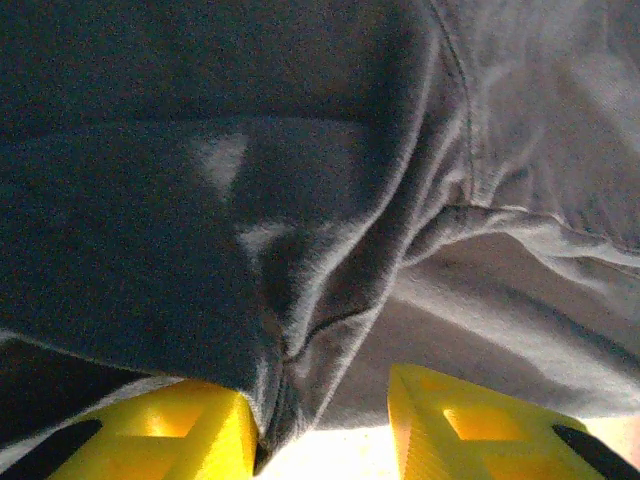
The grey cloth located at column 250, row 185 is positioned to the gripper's left.
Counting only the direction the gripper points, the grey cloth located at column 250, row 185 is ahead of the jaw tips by 2 centimeters.
